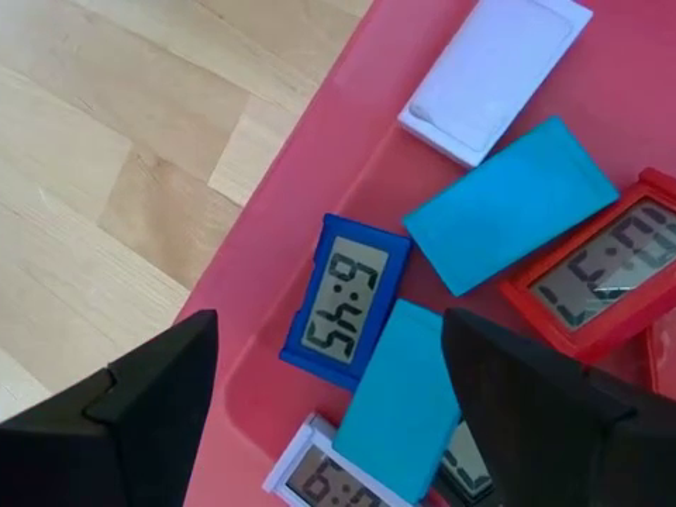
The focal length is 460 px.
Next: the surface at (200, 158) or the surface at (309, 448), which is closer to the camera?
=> surface at (309, 448)
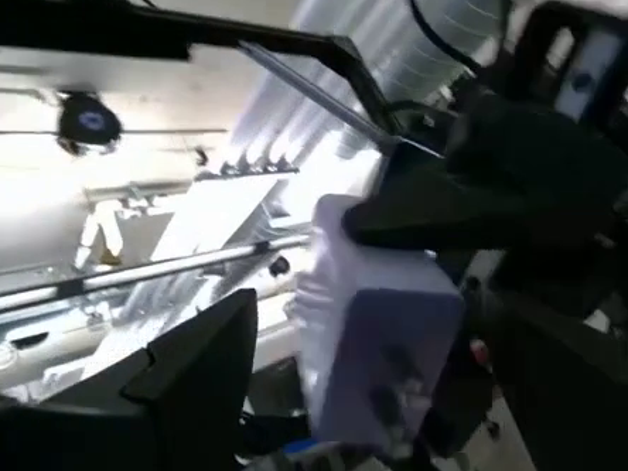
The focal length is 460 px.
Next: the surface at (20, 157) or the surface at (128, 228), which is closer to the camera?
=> surface at (20, 157)
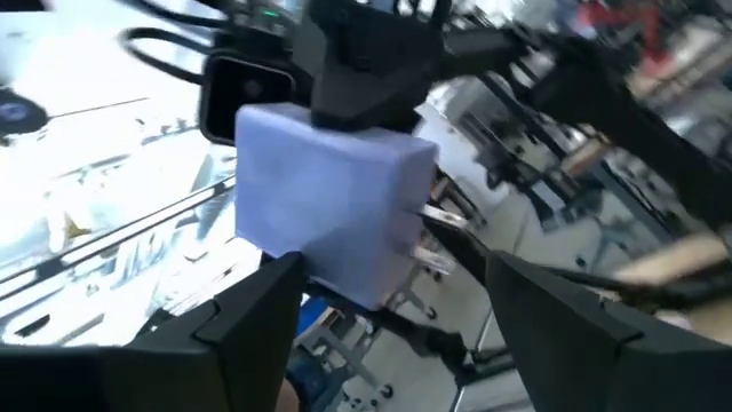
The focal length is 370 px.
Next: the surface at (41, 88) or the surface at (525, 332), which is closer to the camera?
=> surface at (525, 332)
